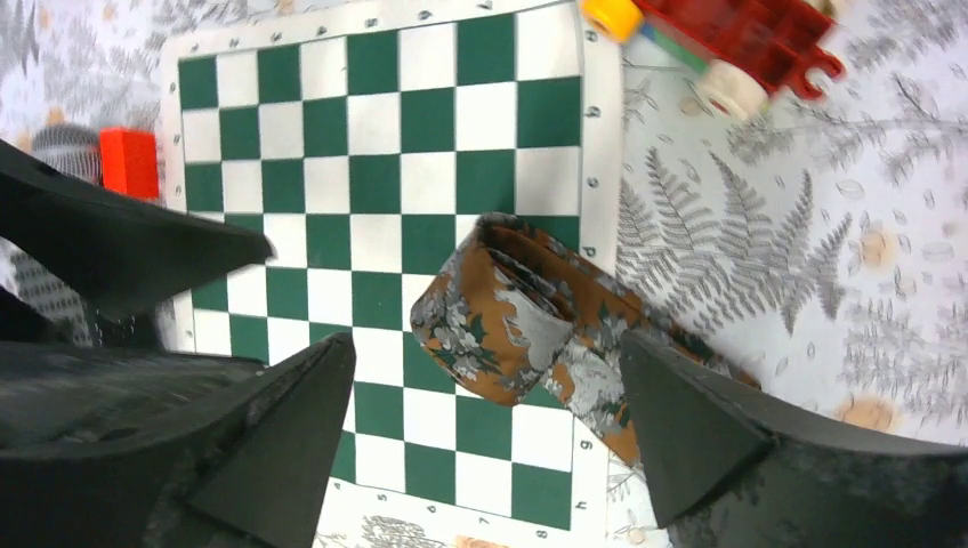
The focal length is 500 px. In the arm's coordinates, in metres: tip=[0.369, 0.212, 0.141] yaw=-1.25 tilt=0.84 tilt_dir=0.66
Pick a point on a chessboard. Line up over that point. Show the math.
Chessboard: at (371, 120)
Where the gripper would land: (570, 292)
Error right in the image ≈ -0.127 m
Error up in the image ≈ 0.103 m
Image right, in the arm's axes = (cos(yaw), sin(yaw)) = (cos(-1.25), sin(-1.25)) = (0.315, -0.949)
Image up, in the arm's axes = (-sin(yaw), cos(yaw)) = (0.949, 0.315)
Move = error right × image right + error up × image up = -0.127 × (0.315, -0.949) + 0.103 × (0.949, 0.315) = (0.058, 0.153) m
New position = tip + move = (0.369, 0.212) + (0.058, 0.153) = (0.427, 0.365) m
Length of the move = √(0.058² + 0.153²) = 0.164 m
Lined up already (within 0.02 m)? 0.164 ≥ 0.02, so no
